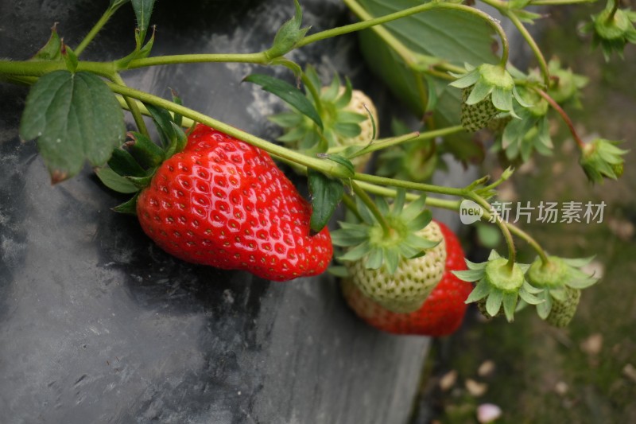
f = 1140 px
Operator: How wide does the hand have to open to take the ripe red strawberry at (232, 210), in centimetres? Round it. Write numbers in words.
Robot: three centimetres
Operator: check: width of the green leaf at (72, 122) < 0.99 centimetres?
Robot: no
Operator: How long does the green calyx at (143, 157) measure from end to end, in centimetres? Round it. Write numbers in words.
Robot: three centimetres
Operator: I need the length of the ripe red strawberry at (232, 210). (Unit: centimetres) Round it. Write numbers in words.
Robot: five centimetres
